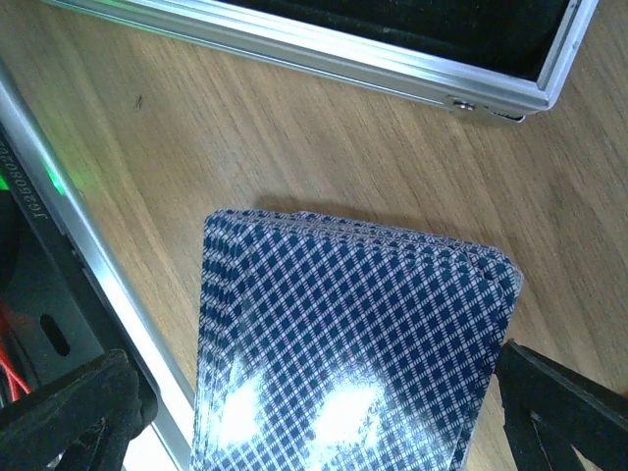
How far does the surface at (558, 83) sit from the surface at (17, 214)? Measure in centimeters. about 15.7 cm
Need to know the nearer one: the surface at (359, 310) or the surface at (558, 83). the surface at (558, 83)
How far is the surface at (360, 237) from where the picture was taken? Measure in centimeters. about 9.6 cm
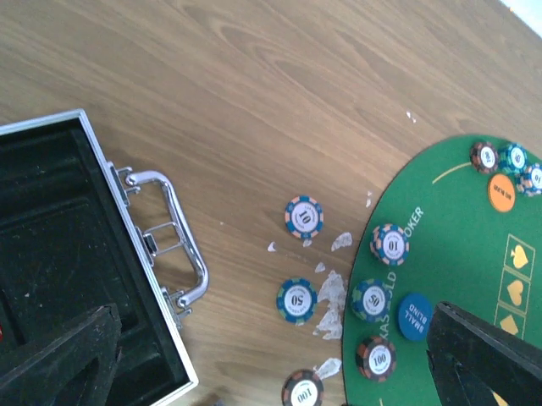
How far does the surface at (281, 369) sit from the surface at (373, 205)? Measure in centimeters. about 18.4 cm
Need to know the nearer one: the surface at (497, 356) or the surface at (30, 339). the surface at (497, 356)
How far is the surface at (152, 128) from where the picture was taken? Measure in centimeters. about 26.9 cm
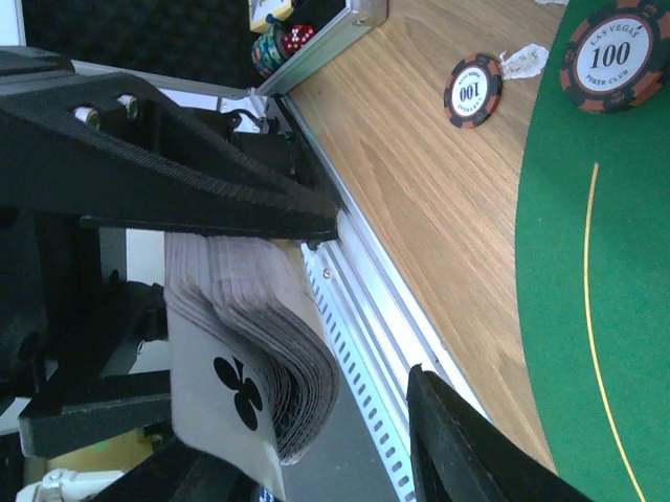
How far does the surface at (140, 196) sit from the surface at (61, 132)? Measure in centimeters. about 1.8 cm
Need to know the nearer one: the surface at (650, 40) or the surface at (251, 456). the surface at (251, 456)
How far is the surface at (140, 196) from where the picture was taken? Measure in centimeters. about 8.8 cm
